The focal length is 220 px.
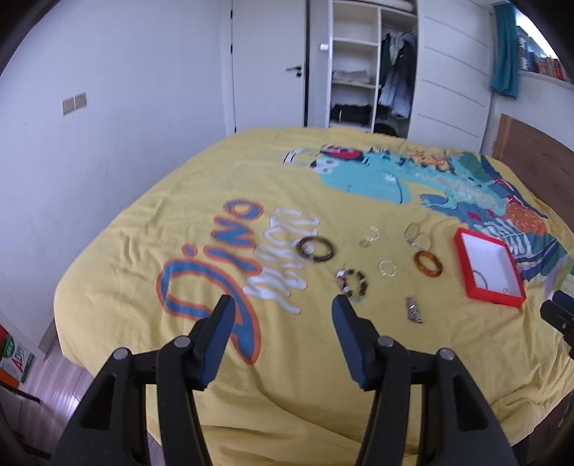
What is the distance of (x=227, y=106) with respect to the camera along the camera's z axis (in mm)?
2071

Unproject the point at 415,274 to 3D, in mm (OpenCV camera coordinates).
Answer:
(272, 67, 394)

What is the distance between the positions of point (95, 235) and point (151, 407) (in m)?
1.284

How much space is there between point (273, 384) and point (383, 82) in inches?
74.28

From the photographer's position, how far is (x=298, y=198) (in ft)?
1.920

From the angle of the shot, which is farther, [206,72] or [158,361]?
[206,72]

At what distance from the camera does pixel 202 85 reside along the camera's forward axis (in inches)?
63.88

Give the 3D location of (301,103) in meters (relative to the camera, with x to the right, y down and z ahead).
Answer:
(0.163, -1.307, 1.778)

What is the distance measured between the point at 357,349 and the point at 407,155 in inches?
45.03

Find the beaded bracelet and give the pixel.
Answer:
(352,283)

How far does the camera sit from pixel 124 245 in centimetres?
44.3

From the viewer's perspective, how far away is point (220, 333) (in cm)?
9.0

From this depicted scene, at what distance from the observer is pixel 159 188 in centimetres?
67.6

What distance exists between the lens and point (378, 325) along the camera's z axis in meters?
0.311

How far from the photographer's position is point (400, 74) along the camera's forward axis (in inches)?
44.32

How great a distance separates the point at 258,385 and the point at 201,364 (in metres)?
0.229

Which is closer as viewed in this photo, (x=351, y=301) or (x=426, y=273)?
(x=351, y=301)

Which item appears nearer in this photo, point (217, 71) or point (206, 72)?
point (206, 72)
